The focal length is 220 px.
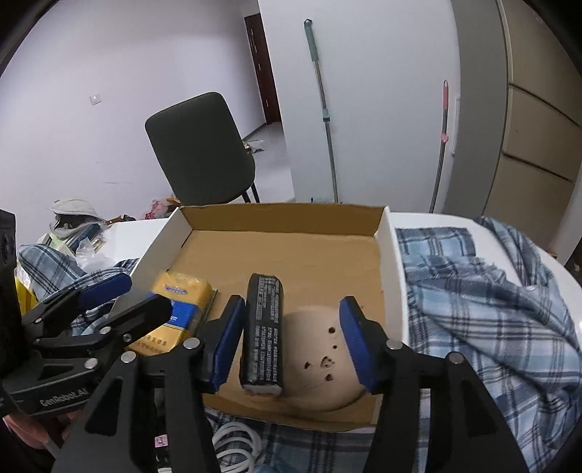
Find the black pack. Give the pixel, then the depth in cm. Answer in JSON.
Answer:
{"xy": [264, 335], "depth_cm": 10.6}

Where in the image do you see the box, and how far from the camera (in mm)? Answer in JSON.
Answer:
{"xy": [280, 218], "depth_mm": 231}

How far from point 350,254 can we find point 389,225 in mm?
51

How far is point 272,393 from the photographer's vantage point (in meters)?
0.10

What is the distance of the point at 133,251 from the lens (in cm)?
29.5

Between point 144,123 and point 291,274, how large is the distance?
203.8 cm

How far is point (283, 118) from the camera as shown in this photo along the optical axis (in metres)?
1.07

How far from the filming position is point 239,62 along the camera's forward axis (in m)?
2.50

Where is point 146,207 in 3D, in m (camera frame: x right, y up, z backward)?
(-1.247, 0.310, -1.638)

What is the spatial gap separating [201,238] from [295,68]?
3.422 feet

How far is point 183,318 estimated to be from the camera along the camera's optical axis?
16.0 centimetres

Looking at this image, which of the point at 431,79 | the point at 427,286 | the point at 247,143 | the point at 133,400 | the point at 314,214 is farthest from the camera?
the point at 247,143

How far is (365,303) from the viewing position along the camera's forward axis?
0.570 feet

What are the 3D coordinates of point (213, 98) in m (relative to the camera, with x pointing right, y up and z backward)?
(-0.288, 0.541, -0.678)

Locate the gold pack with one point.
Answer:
(175, 313)

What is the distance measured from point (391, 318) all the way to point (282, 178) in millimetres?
1964

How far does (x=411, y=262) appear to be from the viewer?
0.650 feet

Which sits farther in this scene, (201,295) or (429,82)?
(429,82)

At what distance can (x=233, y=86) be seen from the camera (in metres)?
2.52

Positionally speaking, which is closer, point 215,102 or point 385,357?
point 385,357
